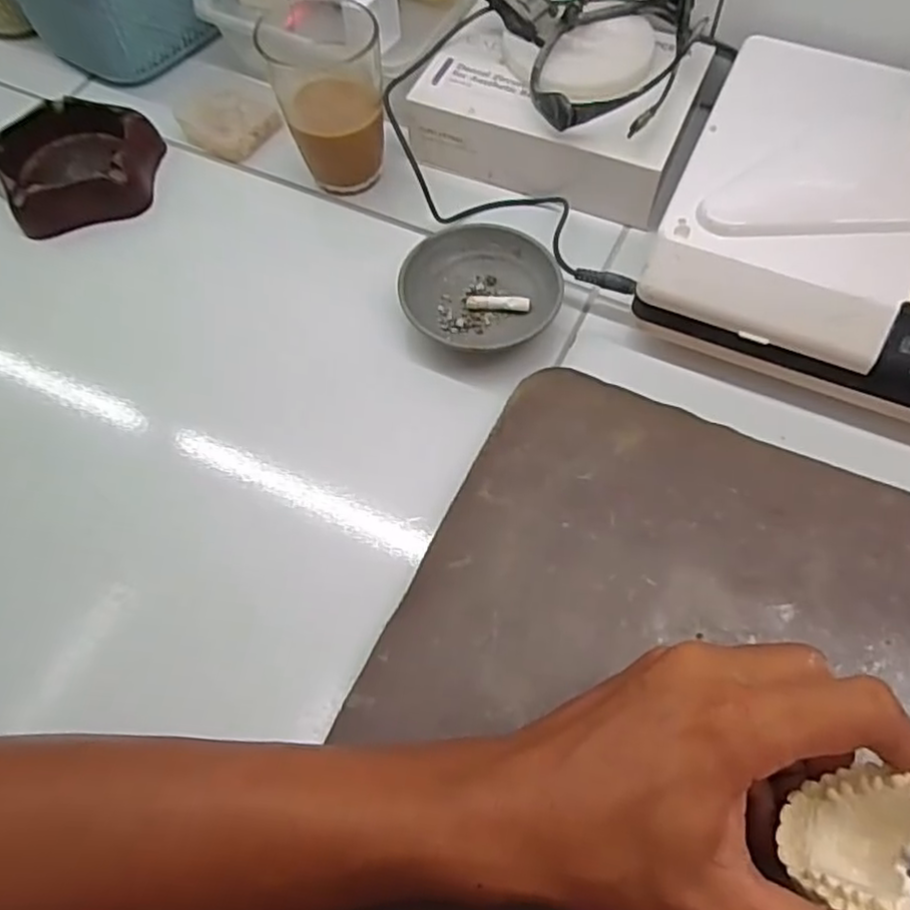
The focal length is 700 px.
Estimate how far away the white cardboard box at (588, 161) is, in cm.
45.1
